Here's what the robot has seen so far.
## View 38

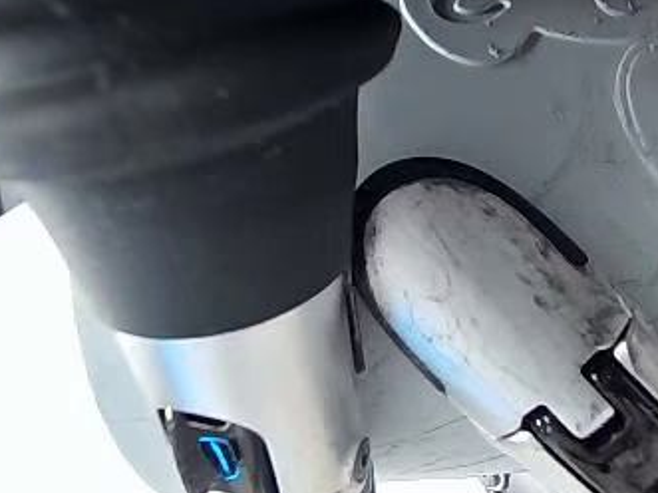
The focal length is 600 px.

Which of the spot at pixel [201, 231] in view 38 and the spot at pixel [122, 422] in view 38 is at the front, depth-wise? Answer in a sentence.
From the camera's viewpoint, the closer of the spot at pixel [201, 231] in view 38 and the spot at pixel [122, 422] in view 38 is the spot at pixel [201, 231] in view 38.
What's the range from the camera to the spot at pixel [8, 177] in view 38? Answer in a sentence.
Looking through the camera, the spot at pixel [8, 177] in view 38 is about 6.0 cm away.
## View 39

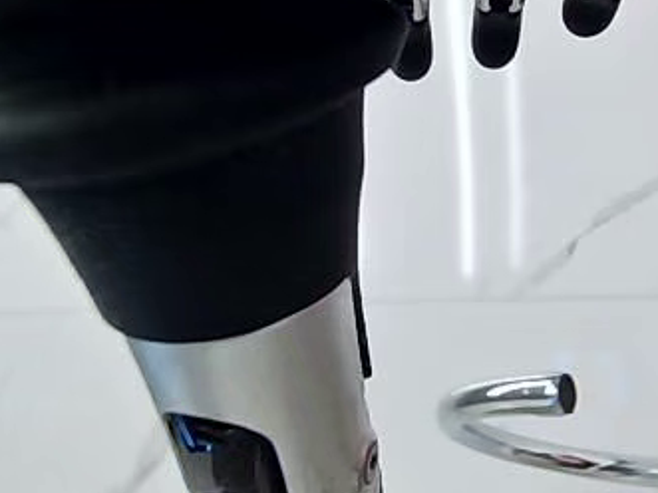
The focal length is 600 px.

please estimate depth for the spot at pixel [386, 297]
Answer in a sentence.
Judging by eye, the spot at pixel [386, 297] is 64.2 cm from the camera.
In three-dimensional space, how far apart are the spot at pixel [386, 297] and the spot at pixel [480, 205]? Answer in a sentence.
Measured in 3D, the distance from the spot at pixel [386, 297] to the spot at pixel [480, 205] is 14.1 cm.
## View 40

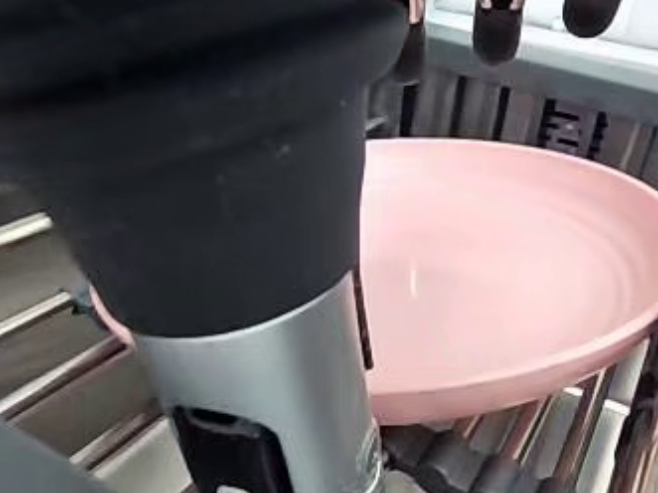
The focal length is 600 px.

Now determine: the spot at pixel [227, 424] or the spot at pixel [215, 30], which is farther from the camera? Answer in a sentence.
Ranking the spot at pixel [227, 424] and the spot at pixel [215, 30] by depth, the farther comes out as the spot at pixel [227, 424].
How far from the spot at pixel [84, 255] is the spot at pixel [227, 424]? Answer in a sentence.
Measured in 3D, the distance from the spot at pixel [227, 424] to the spot at pixel [84, 255] is 2.6 cm.
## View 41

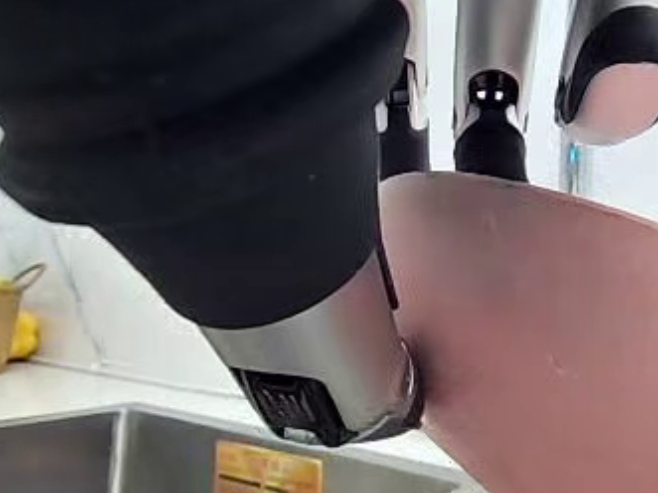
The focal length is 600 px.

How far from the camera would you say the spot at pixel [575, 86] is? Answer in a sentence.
In this image, the depth of the spot at pixel [575, 86] is roughly 11.2 cm.
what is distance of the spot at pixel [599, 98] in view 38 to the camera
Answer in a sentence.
In camera coordinates, the spot at pixel [599, 98] in view 38 has a depth of 8.6 cm.
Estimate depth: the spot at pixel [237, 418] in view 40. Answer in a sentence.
The distance between the lens and the spot at pixel [237, 418] in view 40 is 7.4 cm.
